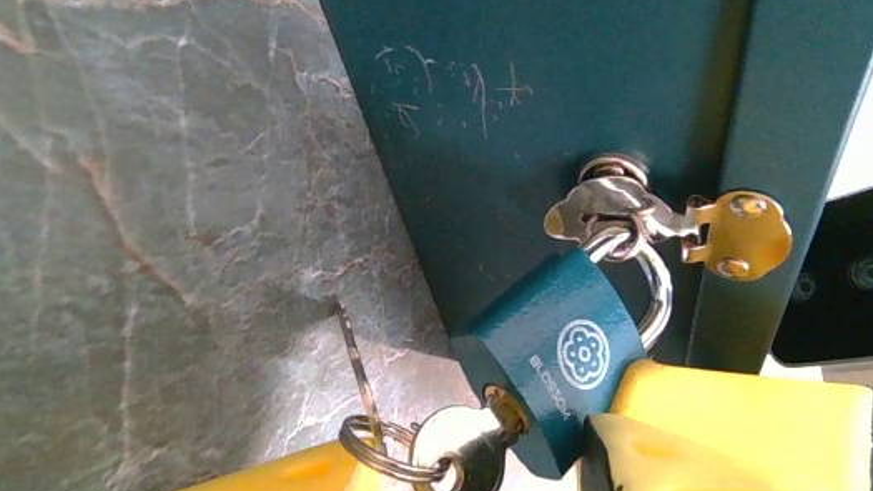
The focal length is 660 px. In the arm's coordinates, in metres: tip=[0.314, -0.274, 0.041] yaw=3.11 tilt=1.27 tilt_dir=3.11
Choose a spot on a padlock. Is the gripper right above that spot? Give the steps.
Padlock: pixel (552, 367)
Where the gripper would land: (477, 451)
Offset right in the picture: about 0.008 m
Offset up in the picture: about 0.011 m
Picture right, in the arm's axes = (cos(yaw), sin(yaw)) = (cos(3.11), sin(3.11)) = (-1.000, 0.032)
Picture up, in the arm's axes = (-sin(yaw), cos(yaw)) = (-0.032, -1.000)
Move = offset right * picture right + offset up * picture up = 0.008 * (-1.000, 0.032) + 0.011 * (-0.032, -1.000) = (-0.008, -0.011) m
Target = tip + move = (0.314, -0.274) + (-0.008, -0.011) = (0.306, -0.285) m
Distance to move = sqrt((-0.008)^2 + (-0.011)^2) = 0.014 m
Lined up (within 0.02 m)? 0.014 < 0.02, so yes
